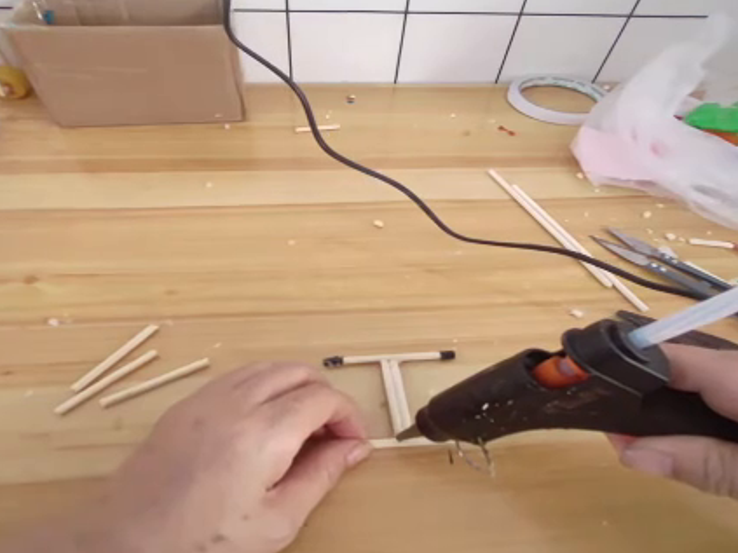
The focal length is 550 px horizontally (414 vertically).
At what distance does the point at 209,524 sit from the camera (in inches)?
7.52

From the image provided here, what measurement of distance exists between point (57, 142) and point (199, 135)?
0.107 meters

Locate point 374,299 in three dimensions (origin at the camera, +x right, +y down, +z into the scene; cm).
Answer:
(0.3, 1.6, 31.9)

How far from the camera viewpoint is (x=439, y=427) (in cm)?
22.4

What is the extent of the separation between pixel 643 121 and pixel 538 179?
0.085 m

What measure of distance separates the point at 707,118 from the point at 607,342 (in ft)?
1.235

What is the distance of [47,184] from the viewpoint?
1.231 ft

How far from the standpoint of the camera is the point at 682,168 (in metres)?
0.367

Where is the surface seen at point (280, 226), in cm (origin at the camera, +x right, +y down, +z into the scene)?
(-5.8, -4.4, 35.4)

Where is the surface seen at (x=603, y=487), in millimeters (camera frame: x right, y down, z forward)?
(103, 122, 256)

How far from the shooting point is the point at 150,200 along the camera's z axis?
0.369m

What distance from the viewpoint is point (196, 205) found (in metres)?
0.368

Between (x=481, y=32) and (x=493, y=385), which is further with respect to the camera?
(x=481, y=32)

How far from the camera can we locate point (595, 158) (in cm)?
39.4

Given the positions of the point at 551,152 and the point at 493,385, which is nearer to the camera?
the point at 493,385

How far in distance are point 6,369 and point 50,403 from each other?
0.117 ft

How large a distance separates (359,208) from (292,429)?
0.213 metres

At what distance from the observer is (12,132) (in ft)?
1.342

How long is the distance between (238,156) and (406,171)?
129 mm

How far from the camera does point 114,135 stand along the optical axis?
0.414m
